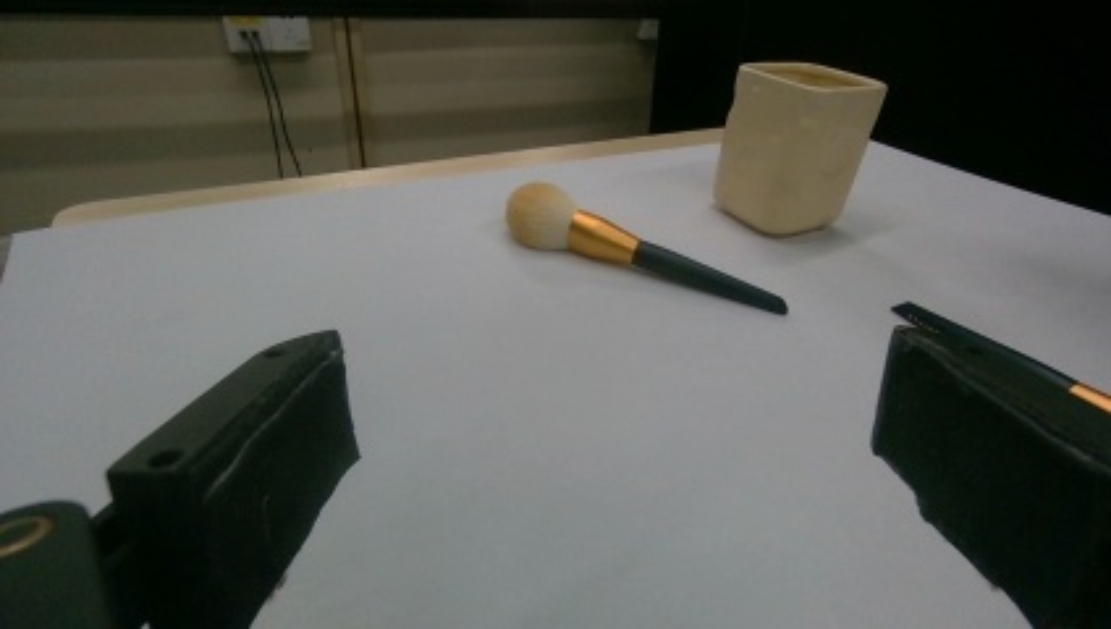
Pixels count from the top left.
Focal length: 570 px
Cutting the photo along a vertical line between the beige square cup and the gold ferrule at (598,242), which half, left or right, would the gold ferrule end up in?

left

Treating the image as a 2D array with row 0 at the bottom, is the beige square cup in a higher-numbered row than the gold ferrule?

yes

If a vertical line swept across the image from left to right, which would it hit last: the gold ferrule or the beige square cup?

the beige square cup

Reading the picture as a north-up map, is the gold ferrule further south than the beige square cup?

yes

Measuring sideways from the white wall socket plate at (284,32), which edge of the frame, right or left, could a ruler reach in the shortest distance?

left

